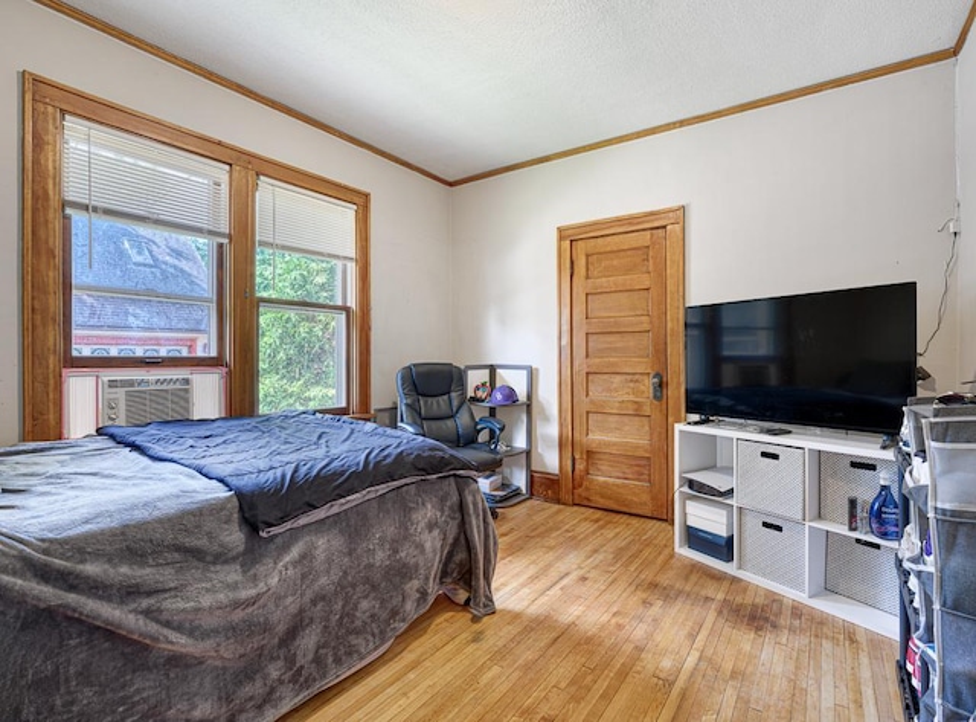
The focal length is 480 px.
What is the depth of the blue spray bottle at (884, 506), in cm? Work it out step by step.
Edges: (882, 471), (884, 540)
Physical span ≈ 28.8 cm
Span in the image = √((884 - 882)² + (540 - 471)²) = 69 px
Depth = focal length × physical span / span in the image = 480 × 28.8 / 69 = 200.3 cm
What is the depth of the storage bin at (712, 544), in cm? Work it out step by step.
Edges: (686, 539), (733, 550)
Physical span ≈ 27.2 cm
Span in the image = √((733 - 686)² + (550 - 539)²) = 48 px
Depth = focal length × physical span / span in the image = 480 × 27.2 / 48 = 272.0 cm
